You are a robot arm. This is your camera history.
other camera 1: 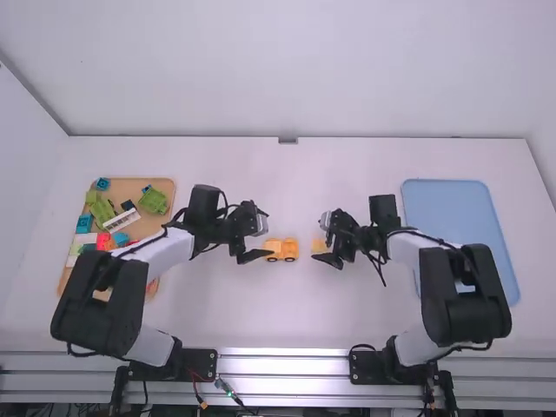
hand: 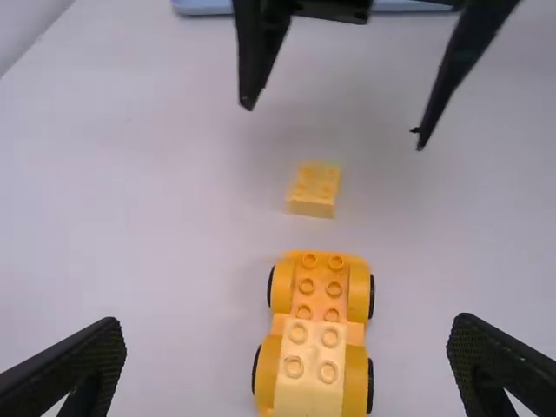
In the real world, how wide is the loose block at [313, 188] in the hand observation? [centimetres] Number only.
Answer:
3.5
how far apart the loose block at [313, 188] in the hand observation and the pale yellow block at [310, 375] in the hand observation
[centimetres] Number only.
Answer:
13.0
